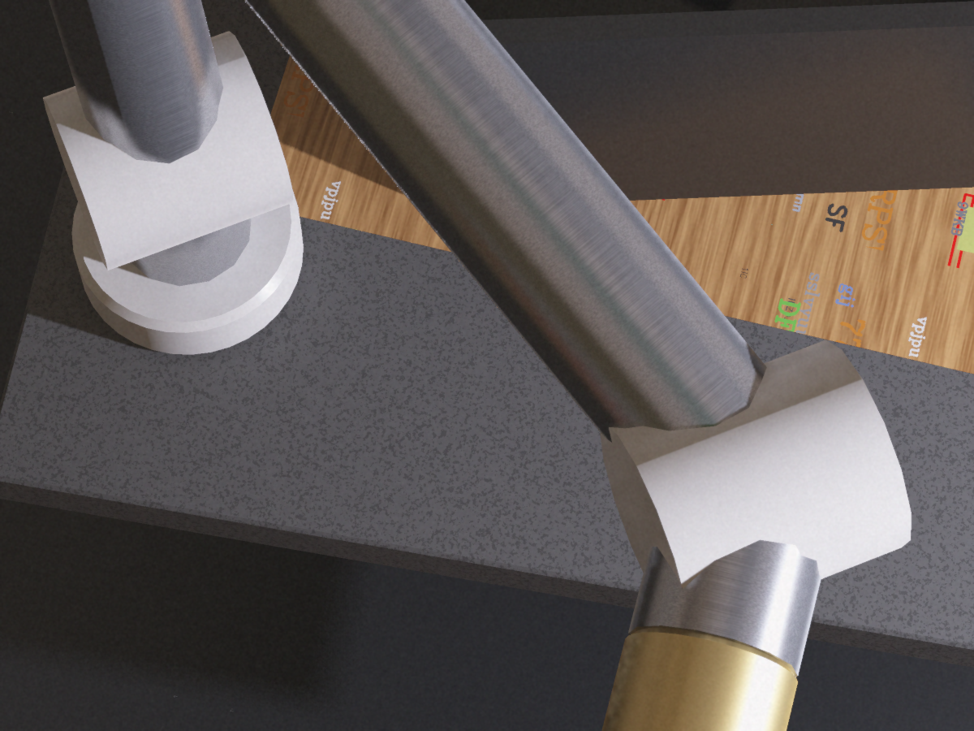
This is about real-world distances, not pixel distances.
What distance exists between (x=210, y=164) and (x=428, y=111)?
293 millimetres

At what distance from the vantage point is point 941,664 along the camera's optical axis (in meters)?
2.216

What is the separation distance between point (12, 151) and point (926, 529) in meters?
0.983

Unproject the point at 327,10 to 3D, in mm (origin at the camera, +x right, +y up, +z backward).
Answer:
(-61, 136, -1260)

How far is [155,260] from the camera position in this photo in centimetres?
160.8

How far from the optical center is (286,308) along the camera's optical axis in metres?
1.663

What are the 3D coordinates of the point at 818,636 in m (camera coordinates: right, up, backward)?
(0.163, -0.133, -1.612)

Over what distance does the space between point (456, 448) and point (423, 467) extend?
0.019m

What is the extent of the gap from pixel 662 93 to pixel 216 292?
0.801ft

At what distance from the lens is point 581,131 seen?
1.612 metres

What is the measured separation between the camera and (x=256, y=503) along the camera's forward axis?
5.317 feet

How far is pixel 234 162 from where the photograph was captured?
1534 mm

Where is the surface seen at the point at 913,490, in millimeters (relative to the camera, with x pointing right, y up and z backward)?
(211, -62, -1619)

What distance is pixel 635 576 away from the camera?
1.603 m

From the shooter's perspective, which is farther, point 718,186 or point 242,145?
point 718,186

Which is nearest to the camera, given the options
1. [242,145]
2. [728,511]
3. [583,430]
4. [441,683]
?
[728,511]

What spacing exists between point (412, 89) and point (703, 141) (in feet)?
1.289

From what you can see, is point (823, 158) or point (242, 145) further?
point (823, 158)

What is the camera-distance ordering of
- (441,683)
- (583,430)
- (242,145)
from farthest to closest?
(441,683) > (583,430) > (242,145)

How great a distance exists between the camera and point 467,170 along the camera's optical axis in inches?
49.54

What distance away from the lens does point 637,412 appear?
126.1cm

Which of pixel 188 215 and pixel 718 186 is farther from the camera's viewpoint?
pixel 718 186

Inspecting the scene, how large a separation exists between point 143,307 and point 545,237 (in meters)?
0.417
